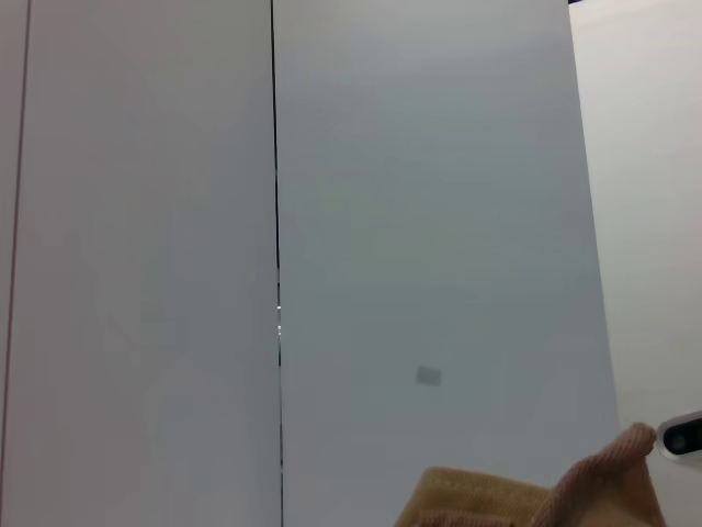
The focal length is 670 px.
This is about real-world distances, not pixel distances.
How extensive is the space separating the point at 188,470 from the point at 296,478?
0.176 meters

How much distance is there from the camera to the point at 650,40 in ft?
7.457

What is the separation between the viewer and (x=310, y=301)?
849 millimetres

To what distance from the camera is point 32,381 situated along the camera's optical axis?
528 millimetres

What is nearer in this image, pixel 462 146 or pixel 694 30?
pixel 462 146

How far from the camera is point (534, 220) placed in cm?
76.6

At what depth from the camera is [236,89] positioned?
0.830 meters

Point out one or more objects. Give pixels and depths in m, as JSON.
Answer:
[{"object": "grey panelled wall", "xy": [417, 220], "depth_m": 0.815}]

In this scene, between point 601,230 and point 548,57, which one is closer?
point 548,57

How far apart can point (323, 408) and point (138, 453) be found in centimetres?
25.6

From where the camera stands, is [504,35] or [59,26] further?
[504,35]

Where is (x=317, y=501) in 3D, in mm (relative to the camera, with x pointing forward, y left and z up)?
(805, 32, -281)

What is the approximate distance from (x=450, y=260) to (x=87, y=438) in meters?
0.437

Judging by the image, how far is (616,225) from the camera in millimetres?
2018

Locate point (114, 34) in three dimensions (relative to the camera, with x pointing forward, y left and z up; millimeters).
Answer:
(642, 218, 221)

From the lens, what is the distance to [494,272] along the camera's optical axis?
77.2 centimetres

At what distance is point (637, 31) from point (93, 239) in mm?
2235

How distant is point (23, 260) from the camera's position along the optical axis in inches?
20.81
